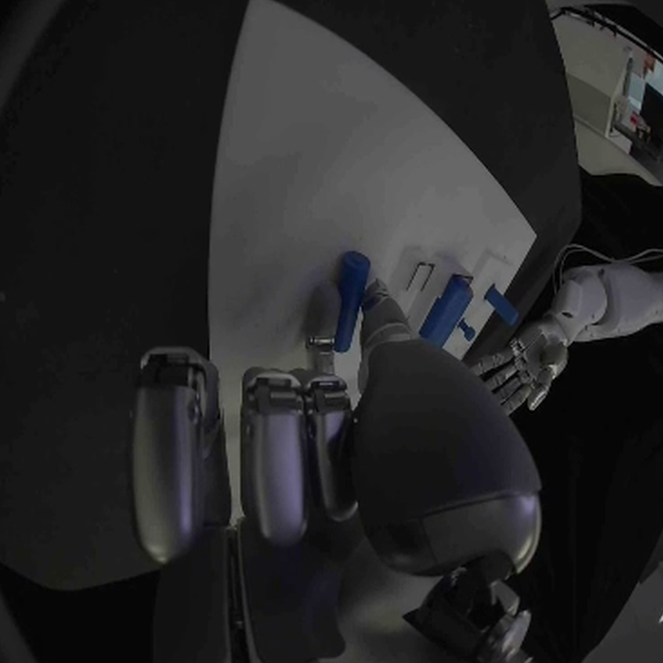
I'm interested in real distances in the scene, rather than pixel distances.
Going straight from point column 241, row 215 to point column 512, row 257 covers 31.6 centimetres.
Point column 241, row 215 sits 9.1 centimetres from the camera.
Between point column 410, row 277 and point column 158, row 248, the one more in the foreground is point column 158, row 248.
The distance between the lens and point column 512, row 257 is 25.3 centimetres.
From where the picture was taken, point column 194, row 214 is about 8.2 centimetres away.
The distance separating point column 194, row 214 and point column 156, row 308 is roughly 3.8 centimetres.
